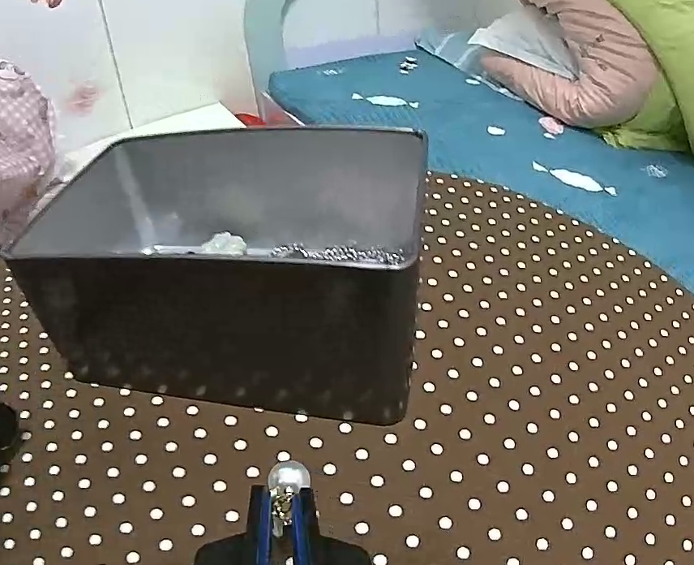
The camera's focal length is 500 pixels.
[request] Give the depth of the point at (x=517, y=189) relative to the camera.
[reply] Somewhere near 86 cm.
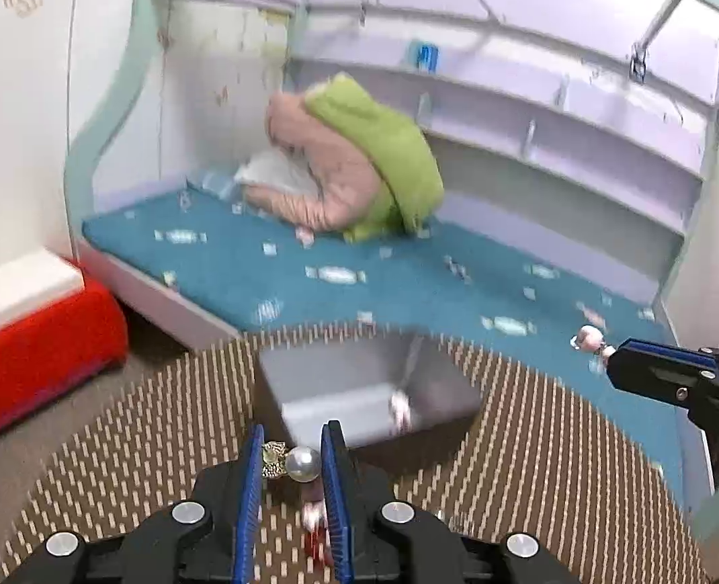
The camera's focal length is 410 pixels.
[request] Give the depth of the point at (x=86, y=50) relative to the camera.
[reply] Somewhere near 95 cm.
